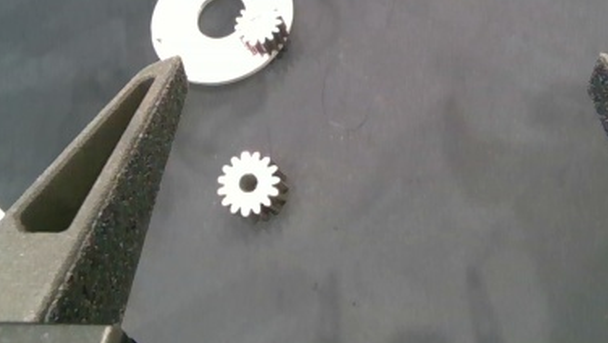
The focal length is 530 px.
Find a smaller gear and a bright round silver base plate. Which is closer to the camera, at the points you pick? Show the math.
Smaller gear: at (253, 191), depth ≈ 42.0 cm
Bright round silver base plate: at (220, 62), depth ≈ 47.7 cm
Compare the depths: 42.0 < 47.7
Answer: smaller gear
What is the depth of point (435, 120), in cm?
43.9
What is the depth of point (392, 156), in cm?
43.3
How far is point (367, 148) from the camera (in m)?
0.44
